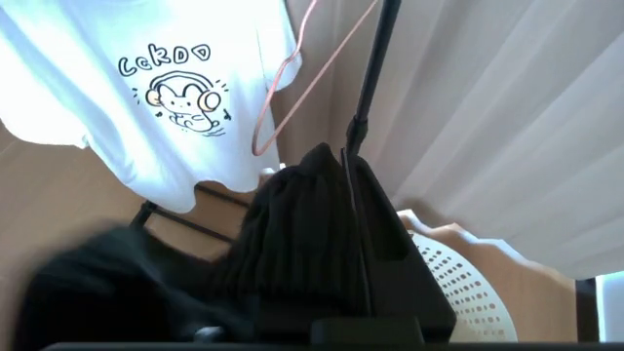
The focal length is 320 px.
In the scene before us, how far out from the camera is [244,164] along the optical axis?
3.056 feet

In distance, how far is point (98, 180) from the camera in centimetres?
136.0

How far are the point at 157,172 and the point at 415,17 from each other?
0.69 m

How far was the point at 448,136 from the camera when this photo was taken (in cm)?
87.5

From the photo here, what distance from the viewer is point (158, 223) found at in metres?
1.29

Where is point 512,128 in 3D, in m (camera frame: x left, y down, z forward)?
(-0.489, -0.116, 0.774)

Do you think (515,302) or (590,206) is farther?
(515,302)

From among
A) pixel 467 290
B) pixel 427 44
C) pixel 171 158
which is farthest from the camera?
pixel 467 290

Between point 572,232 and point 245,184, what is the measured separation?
1071mm

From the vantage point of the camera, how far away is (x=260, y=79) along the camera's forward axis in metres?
0.74

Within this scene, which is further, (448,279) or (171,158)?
(448,279)

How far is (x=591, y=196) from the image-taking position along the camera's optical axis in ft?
2.83

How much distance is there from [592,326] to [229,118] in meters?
1.43

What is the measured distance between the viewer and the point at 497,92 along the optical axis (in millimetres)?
714

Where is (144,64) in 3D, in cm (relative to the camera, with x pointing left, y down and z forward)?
(30.7, -20.4, 57.9)

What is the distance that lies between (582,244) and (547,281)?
29.2 centimetres

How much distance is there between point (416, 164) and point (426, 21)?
0.48 metres

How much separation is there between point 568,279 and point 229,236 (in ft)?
4.51

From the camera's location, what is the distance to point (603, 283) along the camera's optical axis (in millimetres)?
1148

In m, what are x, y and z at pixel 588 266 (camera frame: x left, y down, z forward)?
(-1.002, 0.330, 1.146)

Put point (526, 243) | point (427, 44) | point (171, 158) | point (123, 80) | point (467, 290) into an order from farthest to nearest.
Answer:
point (526, 243) > point (467, 290) > point (171, 158) > point (427, 44) > point (123, 80)

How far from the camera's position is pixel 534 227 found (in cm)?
108.6

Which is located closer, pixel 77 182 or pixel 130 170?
pixel 130 170
